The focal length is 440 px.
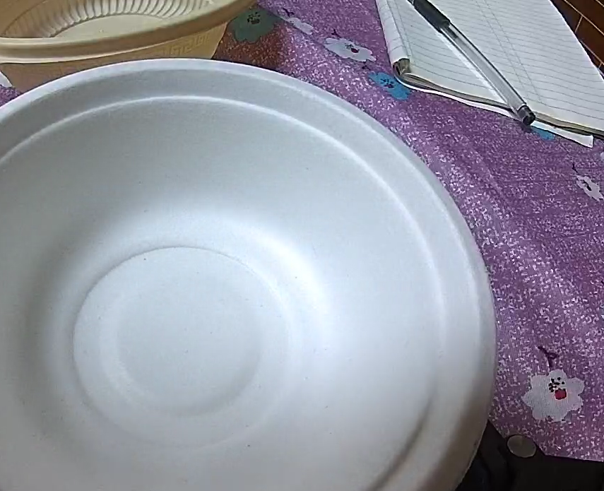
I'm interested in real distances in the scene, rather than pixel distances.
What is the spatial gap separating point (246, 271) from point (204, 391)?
3.6 cm

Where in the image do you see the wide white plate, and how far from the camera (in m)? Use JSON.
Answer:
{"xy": [182, 339], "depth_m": 0.112}

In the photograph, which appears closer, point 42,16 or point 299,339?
point 299,339

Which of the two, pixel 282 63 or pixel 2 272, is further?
pixel 282 63

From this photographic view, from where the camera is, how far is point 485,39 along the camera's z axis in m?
0.243

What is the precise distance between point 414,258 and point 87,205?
87mm

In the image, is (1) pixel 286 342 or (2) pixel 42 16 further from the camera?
(2) pixel 42 16

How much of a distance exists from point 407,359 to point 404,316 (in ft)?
0.034

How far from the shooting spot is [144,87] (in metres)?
0.105

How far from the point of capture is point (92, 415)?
0.092 m

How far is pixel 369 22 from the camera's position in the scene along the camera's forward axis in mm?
240

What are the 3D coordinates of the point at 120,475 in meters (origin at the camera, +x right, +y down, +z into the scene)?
(-0.037, 0.052, 0.080)

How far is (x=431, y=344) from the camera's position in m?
0.091

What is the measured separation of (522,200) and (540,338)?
68 millimetres

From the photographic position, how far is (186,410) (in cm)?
10.2

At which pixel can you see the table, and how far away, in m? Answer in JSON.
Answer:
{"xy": [564, 233], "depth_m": 0.170}

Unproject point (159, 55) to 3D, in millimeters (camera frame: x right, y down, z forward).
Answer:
(-46, -65, 132)

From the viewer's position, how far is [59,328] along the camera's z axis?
0.330ft

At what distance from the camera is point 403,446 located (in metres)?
0.077
